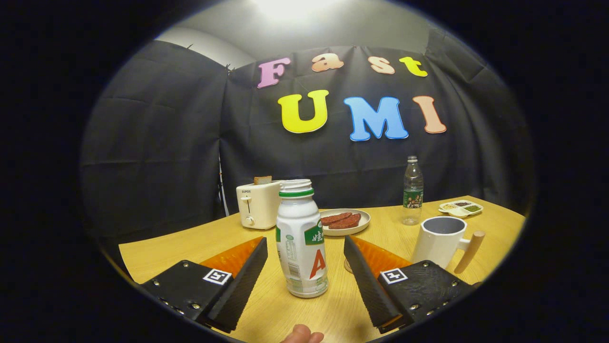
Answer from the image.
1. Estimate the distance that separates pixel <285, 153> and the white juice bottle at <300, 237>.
78.7cm
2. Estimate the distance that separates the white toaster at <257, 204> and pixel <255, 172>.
51.3cm
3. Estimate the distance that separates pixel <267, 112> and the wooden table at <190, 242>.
91.4cm
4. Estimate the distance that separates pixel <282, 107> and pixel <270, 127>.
17.0cm
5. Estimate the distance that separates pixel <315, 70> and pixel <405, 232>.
113.6cm
